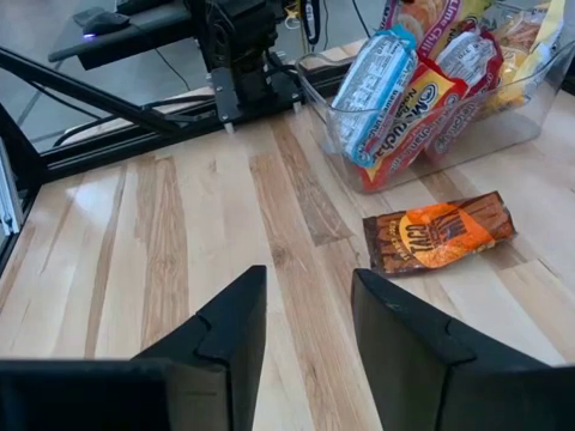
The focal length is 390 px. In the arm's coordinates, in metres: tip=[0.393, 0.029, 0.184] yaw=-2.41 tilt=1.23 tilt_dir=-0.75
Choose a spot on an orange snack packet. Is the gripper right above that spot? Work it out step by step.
Orange snack packet: at (440, 231)
Spot straight below the gripper: below the image
Error right in the image ≈ 0.098 m
Error up in the image ≈ 0.187 m
Image right, in the arm's axes = (cos(yaw), sin(yaw)) = (cos(-2.41), sin(-2.41)) = (-0.744, -0.668)
Image up, in the arm's axes = (-sin(yaw), cos(yaw)) = (0.668, -0.744)
Move = error right * image right + error up * image up = 0.098 * (-0.744, -0.668) + 0.187 * (0.668, -0.744) = (0.052, -0.205) m
New position = tip + move = (0.393, 0.029) + (0.052, -0.205) = (0.445, -0.176) m
Distance to move = sqrt(0.052^2 + (-0.205)^2) = 0.211 m
Lined up (within 0.02 m)? 0.211 >= 0.02, so no
